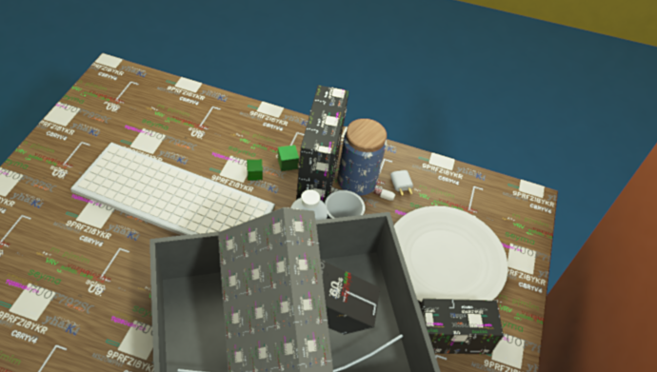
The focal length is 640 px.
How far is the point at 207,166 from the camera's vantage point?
4.211ft

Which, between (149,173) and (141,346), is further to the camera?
(149,173)

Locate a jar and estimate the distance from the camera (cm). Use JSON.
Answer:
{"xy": [362, 156], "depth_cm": 117.2}

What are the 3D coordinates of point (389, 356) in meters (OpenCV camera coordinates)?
(0.102, 0.283, 1.064)

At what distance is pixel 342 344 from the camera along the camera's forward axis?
1069mm

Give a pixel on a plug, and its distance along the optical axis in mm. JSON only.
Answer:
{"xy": [402, 181], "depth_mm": 1282}

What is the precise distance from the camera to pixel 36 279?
3.602ft

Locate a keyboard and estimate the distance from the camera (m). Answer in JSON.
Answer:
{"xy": [166, 193], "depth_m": 1.211}

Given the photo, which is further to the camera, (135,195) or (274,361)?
(135,195)

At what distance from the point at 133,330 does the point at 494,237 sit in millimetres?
670

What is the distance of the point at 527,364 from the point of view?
3.542 feet

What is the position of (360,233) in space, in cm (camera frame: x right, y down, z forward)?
(5.6, 8.4, 112.5)

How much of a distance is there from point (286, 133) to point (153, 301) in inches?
20.32

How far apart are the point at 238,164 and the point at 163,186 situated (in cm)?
15.7

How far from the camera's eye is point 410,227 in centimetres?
122.0

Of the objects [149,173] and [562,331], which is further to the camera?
[562,331]

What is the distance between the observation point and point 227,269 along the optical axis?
93.0 centimetres

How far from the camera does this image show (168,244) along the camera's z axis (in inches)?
40.69

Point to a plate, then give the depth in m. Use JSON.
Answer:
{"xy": [451, 254], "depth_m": 1.200}

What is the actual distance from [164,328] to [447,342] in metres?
0.460

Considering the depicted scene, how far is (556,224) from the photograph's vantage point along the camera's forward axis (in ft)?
8.113
